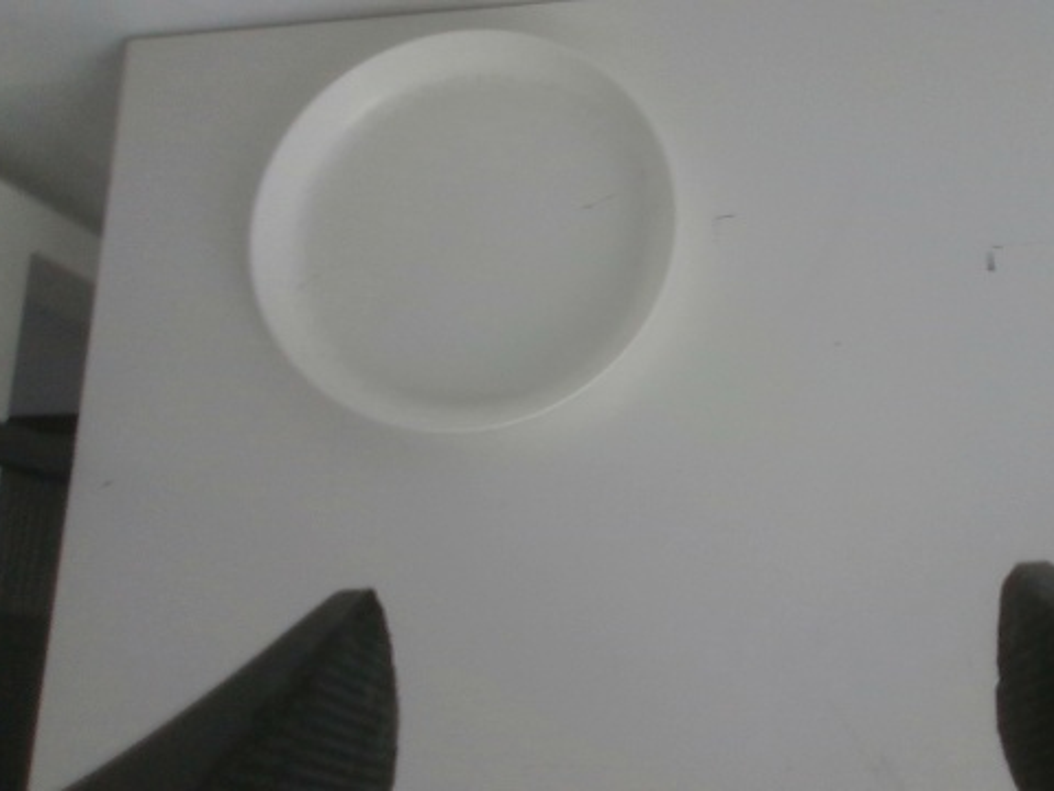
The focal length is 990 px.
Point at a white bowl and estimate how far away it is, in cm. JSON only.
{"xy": [462, 220], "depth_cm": 44.5}
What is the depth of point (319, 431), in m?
0.43
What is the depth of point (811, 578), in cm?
38.5
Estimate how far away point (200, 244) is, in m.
0.46
